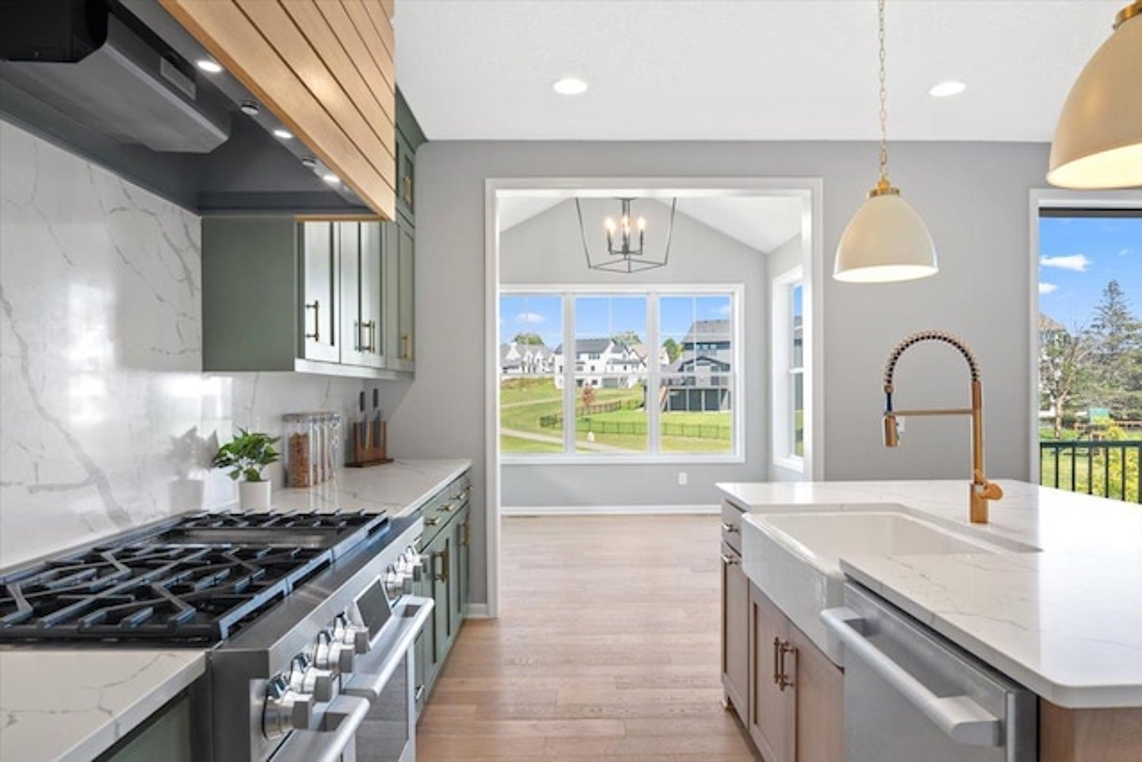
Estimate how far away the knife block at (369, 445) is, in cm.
360.7
